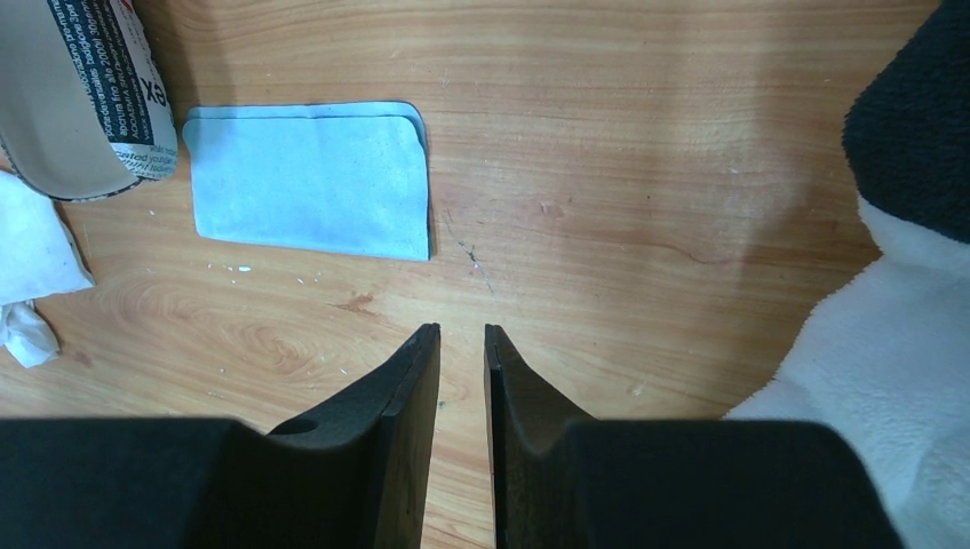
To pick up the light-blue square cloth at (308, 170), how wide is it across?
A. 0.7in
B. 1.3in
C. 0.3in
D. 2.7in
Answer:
D.
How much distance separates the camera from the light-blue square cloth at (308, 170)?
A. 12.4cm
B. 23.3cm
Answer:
B.
